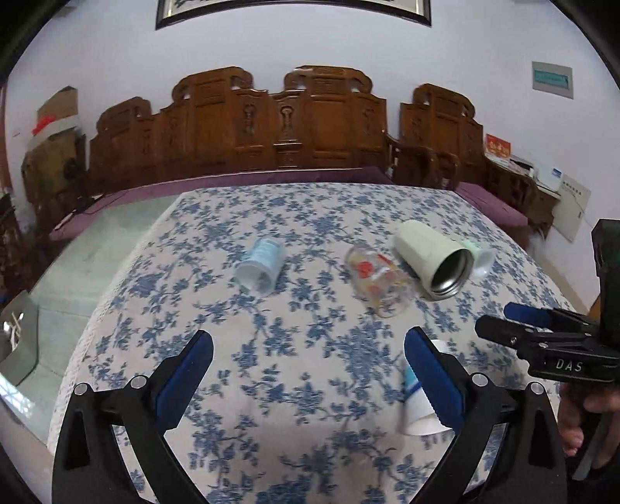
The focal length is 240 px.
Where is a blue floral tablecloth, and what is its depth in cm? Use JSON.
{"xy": [295, 361], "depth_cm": 25.4}
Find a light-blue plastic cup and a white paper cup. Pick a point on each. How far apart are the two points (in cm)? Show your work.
Light-blue plastic cup: at (260, 265), depth ≈ 31.2 cm
White paper cup: at (417, 403), depth ≈ 19.1 cm
Difference in the image plane ≈ 22.2 cm
Depth difference = 31.2 - 19.1 = 12.1 cm
Straight-line distance = sqrt(difference in the image plane^2 + depth difference^2) = sqrt(22.2^2 + 12.1^2) = 25.3 cm
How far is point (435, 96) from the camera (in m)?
1.10
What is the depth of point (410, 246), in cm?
35.5
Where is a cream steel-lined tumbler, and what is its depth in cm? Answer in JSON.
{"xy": [434, 259], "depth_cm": 29.9}
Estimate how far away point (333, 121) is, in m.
1.20
